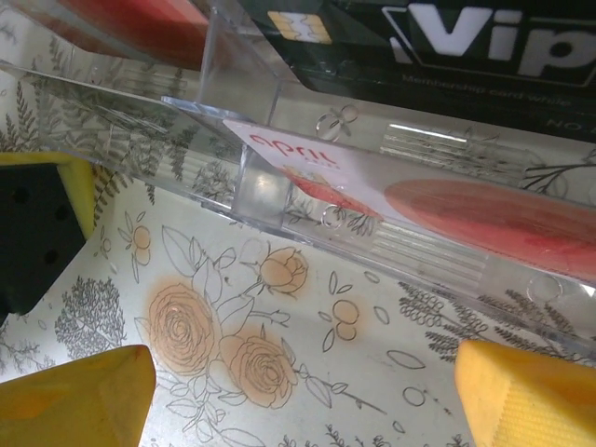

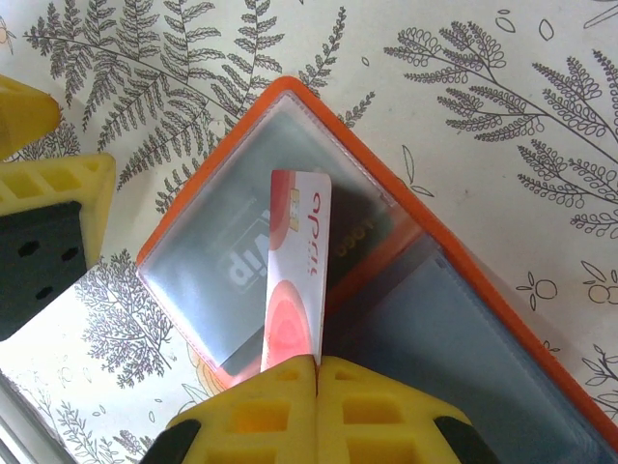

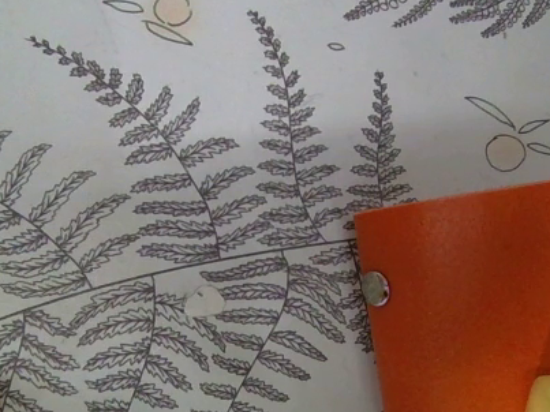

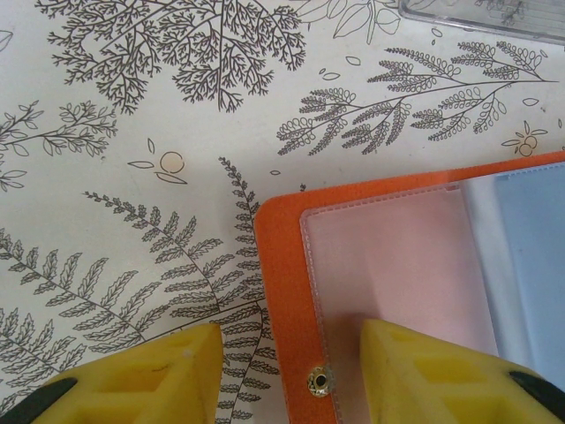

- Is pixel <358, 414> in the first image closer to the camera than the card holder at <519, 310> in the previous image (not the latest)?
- No
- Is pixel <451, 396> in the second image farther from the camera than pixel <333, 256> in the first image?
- No
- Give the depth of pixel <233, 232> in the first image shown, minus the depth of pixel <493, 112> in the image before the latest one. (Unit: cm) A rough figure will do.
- 3 centimeters
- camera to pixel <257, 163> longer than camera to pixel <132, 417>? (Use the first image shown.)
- Yes
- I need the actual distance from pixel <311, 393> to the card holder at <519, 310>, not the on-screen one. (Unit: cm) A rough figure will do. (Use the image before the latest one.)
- About 4 centimeters
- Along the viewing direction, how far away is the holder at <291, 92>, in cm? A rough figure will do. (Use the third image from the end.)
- About 13 centimeters
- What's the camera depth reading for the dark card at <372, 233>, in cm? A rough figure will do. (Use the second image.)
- About 12 centimeters
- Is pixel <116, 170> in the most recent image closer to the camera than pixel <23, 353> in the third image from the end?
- Yes
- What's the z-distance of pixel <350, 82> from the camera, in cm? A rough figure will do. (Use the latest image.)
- About 12 centimeters
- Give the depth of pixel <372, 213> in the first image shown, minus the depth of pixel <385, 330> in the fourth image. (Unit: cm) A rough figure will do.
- 3 centimeters
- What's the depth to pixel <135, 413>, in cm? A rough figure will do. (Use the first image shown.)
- About 9 centimeters
